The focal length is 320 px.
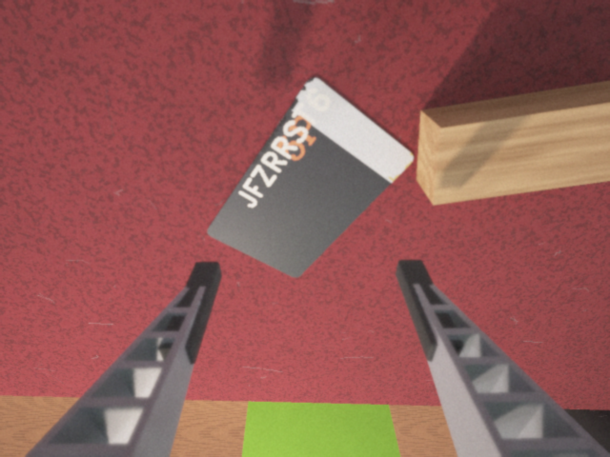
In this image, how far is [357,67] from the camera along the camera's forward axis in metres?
0.112

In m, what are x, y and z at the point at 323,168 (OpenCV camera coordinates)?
(0.008, -0.025, 0.134)

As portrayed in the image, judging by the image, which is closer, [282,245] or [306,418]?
[282,245]

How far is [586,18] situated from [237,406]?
7.877ft

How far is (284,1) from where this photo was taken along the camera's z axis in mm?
101

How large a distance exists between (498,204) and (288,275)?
0.108 meters

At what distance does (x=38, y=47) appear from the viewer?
0.106 meters

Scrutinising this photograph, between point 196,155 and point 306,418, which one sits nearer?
point 196,155

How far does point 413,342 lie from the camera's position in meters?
0.209

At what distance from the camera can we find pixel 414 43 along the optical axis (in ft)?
0.355

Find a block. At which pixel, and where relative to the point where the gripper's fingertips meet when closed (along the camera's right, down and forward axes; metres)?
(516, 144), offset (0.071, -0.044, -0.009)

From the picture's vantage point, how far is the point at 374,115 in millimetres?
122

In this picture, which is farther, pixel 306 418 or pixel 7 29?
pixel 306 418

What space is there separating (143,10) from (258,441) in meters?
1.005

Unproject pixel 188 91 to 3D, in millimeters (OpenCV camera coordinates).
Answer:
(-42, -50, 116)

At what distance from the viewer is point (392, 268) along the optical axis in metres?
0.170

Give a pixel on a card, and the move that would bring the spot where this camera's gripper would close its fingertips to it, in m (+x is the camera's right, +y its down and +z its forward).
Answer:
[309,182], offset (0.000, -0.035, 0.020)

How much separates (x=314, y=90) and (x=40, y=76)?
0.315 ft

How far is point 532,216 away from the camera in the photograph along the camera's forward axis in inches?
5.99
